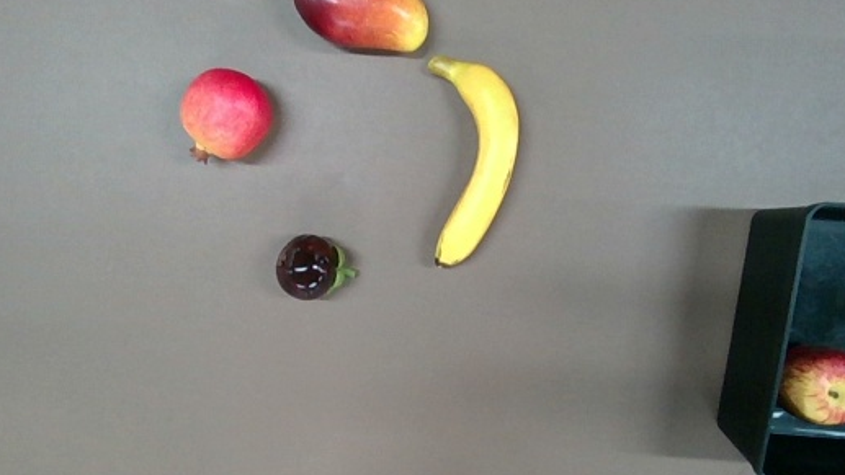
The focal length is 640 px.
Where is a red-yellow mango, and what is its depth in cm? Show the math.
Location: (358, 5)
Endpoints: (295, 1), (428, 14)
Span in the image = √((428 - 295)² + (14 - 1)²) = 134 px
Physical span ≈ 11.6 cm
Distance from the camera = focal length · physical span / span in the image = 640 · 11.6 / 134 = 55.4 cm
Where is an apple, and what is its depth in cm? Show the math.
Location: (826, 386)
Endpoints: (820, 425), (836, 350)
Span in the image = √((836 - 820)² + (425 - 350)²) = 77 px
Physical span ≈ 6.9 cm
Distance from the camera = focal length · physical span / span in the image = 640 · 6.9 / 77 = 57.4 cm
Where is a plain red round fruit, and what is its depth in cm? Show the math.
Location: (228, 113)
Endpoints: (180, 115), (273, 115)
Span in the image = 273 - 180 = 93 px
Physical span ≈ 8.1 cm
Distance from the camera = focal length · physical span / span in the image = 640 · 8.1 / 93 = 55.7 cm
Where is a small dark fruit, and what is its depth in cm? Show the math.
Location: (308, 268)
Endpoints: (280, 283), (343, 249)
Span in the image = √((343 - 280)² + (283 - 249)²) = 72 px
Physical span ≈ 6.7 cm
Distance from the camera = focal length · physical span / span in the image = 640 · 6.7 / 72 = 59.6 cm
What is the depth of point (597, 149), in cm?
59.3
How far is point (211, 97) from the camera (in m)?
0.54
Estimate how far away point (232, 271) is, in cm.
64.2
